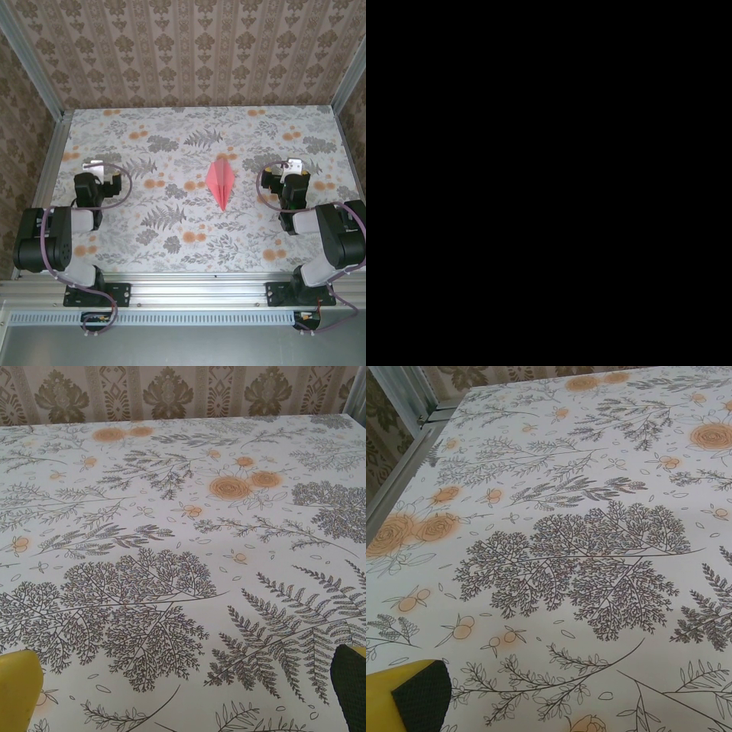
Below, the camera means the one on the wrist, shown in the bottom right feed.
**Please say distance from gripper finger tip until the metal frame rail located at (383,506). Measure in centimeters. Number only.**
28.5

